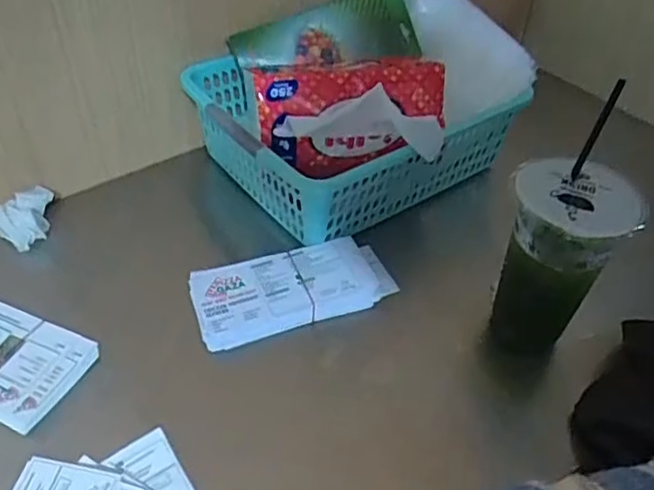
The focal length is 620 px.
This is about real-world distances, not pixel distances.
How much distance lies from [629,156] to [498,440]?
1.719 ft

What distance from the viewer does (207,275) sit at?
552 mm

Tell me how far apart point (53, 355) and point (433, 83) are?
0.409 meters

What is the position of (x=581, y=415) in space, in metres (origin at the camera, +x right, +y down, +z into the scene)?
(0.198, 0.133, 0.481)

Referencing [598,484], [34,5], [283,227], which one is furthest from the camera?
[283,227]

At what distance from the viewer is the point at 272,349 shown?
52.0 cm

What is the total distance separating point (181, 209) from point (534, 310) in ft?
1.242

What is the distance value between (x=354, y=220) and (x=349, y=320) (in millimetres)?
108

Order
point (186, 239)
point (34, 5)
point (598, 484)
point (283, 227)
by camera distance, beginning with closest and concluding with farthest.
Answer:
point (598, 484), point (34, 5), point (283, 227), point (186, 239)

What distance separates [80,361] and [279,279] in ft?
0.571

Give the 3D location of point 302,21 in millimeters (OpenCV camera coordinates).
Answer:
(-25, -224, 626)

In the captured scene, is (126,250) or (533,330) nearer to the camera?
(533,330)

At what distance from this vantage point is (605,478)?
1.222 feet

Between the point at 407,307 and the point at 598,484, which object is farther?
the point at 407,307

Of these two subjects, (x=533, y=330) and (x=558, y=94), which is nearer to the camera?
(x=533, y=330)

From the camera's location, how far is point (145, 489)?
0.428 m

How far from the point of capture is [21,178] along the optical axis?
600 mm

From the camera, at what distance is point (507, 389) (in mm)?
531

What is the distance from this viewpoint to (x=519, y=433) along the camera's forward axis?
1.683ft

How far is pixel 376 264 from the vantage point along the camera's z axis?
592 millimetres

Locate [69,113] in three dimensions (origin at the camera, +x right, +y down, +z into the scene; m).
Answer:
(-0.243, -0.124, 0.593)

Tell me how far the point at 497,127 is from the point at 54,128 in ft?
1.445

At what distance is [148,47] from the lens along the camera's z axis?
60.7 cm
